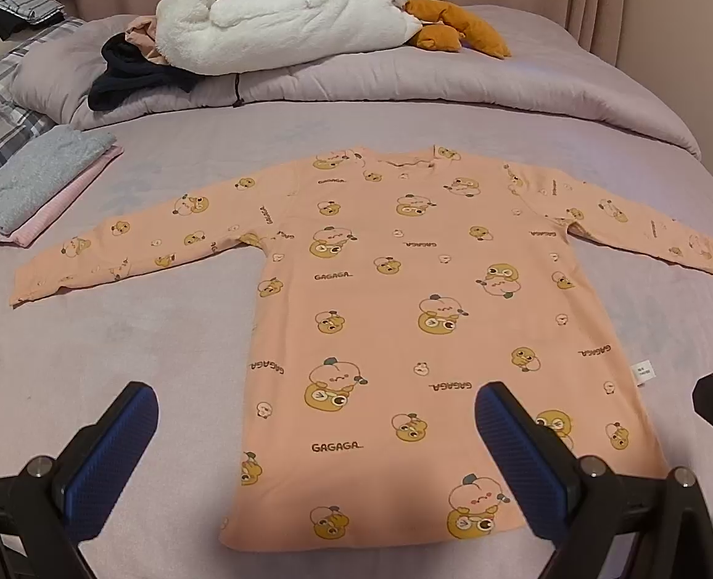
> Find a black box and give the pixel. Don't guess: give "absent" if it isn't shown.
absent
> camera to the rolled duvet at pixel [444, 78] distance pls
I need it in mm. Don't guess: give "absent" if it isn't shown.
594 mm or so.
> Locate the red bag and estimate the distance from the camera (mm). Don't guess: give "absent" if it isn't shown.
absent
